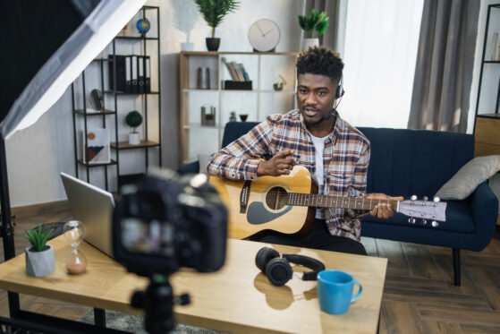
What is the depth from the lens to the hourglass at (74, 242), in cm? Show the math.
Opposite edges: (73, 220), (76, 274)
Real span across the line of sight: about 15.7 cm
Span in the image = sqrt((76 - 73)^2 + (274 - 220)^2) = 54 px
Focal length: about 450 px
Depth = focal length * real span / span in the image = 450 * 15.7 / 54 = 130.8 cm
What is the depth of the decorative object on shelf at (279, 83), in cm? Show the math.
Opposite edges: (282, 76), (274, 90)
Real span across the line of sight: about 14.7 cm
Span in the image = sqrt((282 - 274)^2 + (90 - 76)^2) = 16 px
Depth = focal length * real span / span in the image = 450 * 14.7 / 16 = 413.4 cm
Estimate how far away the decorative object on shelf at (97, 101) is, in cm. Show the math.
Opposite edges: (95, 89), (101, 110)
Real span across the line of sight: about 18.6 cm
Span in the image = sqrt((101 - 95)^2 + (110 - 89)^2) = 22 px
Depth = focal length * real span / span in the image = 450 * 18.6 / 22 = 380.5 cm
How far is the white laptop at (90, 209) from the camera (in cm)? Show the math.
Opposite edges: (61, 172), (112, 256)
Real span across the line of sight: about 30.3 cm
Span in the image = sqrt((112 - 61)^2 + (256 - 172)^2) = 98 px
Depth = focal length * real span / span in the image = 450 * 30.3 / 98 = 139.1 cm
